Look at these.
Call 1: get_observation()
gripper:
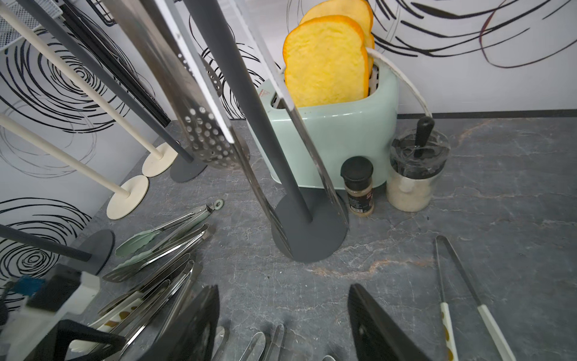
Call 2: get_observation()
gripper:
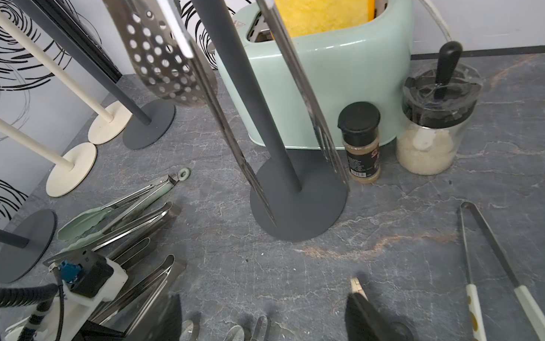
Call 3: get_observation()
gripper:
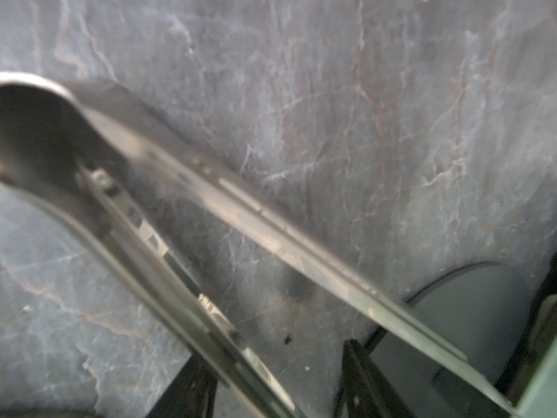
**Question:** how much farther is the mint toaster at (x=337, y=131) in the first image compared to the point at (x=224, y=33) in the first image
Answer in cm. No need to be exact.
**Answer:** Around 13 centimetres.

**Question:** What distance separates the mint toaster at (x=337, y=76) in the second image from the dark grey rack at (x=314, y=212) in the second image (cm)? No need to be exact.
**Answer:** Around 16 centimetres.

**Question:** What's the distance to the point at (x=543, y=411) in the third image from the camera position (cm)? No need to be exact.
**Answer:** Around 15 centimetres.

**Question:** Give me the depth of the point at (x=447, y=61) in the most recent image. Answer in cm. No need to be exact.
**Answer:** Around 9 centimetres.

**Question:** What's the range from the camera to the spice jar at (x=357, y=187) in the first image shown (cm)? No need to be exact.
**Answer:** Around 27 centimetres.

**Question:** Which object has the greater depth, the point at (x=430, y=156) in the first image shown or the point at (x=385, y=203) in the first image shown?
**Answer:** The point at (x=385, y=203) in the first image shown.

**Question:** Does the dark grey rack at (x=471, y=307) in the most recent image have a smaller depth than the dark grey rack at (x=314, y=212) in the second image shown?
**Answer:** Yes.

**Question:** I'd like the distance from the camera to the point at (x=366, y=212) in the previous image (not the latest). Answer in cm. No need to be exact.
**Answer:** Around 32 centimetres.

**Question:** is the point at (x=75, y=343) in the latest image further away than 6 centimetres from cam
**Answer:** Yes.

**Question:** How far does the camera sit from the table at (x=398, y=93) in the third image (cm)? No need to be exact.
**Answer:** Around 9 centimetres.

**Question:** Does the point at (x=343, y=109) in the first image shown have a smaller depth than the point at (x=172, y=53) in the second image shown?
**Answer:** No.

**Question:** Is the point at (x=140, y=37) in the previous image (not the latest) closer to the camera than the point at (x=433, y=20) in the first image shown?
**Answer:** Yes.

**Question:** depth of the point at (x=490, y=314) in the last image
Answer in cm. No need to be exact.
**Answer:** Around 15 centimetres.

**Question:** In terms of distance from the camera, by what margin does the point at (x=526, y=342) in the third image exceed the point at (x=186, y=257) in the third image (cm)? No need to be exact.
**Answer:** Around 9 centimetres.

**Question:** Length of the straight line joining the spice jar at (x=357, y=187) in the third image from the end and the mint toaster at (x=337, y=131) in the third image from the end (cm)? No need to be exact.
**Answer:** Around 7 centimetres.

